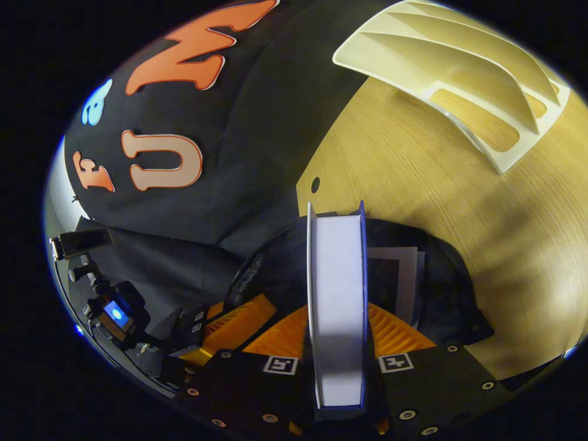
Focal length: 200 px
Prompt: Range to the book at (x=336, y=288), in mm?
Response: 112 mm

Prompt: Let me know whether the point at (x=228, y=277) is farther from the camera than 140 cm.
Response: no

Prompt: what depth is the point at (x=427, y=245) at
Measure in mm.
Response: 209 mm

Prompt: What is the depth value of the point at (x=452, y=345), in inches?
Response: 1.9 in

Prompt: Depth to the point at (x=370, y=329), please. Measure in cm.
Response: 9.2 cm

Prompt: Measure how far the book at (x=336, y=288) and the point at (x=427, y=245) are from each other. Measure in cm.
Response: 17.5 cm

